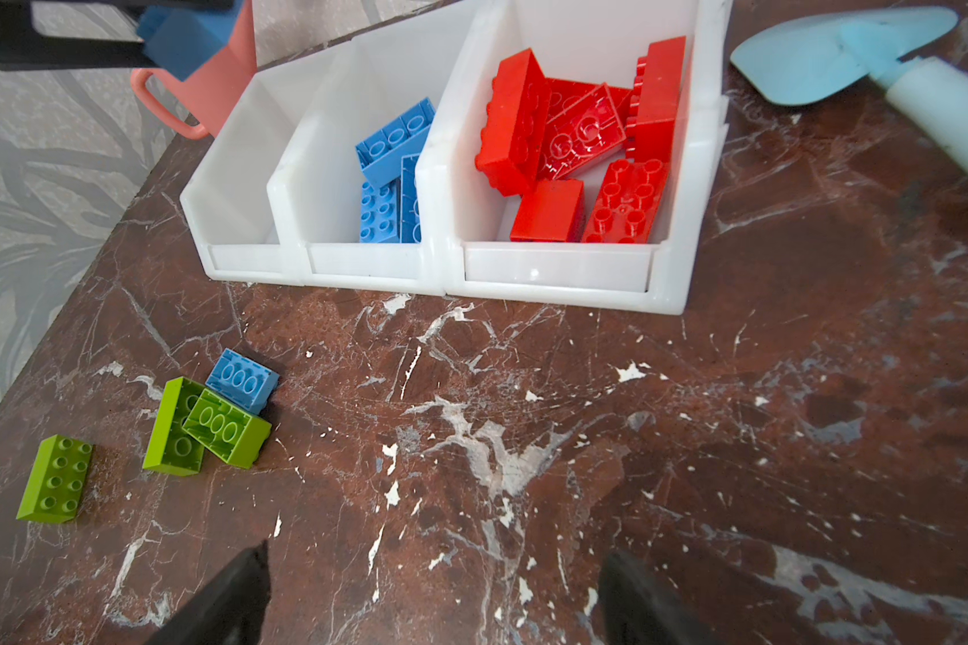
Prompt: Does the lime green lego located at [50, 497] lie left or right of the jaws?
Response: Left, that's it.

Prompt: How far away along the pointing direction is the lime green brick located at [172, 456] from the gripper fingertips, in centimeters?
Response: 15.8 cm forward.

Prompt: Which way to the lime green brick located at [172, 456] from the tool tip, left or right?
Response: Left, that's it.

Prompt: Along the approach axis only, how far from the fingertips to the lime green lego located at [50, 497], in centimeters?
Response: 17.6 cm ahead.

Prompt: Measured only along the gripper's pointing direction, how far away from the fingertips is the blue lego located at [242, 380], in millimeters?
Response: Roughly 202 mm ahead of the tips.

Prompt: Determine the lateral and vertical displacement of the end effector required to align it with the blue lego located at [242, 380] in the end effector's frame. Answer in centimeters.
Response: The sideways and vertical offset from the gripper's axis to the blue lego located at [242, 380] is 14.3 cm to the left and 7.3 cm down.

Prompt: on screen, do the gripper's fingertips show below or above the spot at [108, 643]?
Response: In the 2D image, the gripper's fingertips are above the spot at [108, 643].

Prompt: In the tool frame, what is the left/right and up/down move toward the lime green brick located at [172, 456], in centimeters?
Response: It's 18.3 cm to the left and 10.6 cm down.

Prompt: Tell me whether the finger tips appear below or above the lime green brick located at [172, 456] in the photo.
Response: In the photo, the finger tips are below the lime green brick located at [172, 456].

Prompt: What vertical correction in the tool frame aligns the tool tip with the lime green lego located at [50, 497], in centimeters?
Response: The up/down offset of the lime green lego located at [50, 497] from the tool axis, in the gripper's frame, is 16.2 cm down.

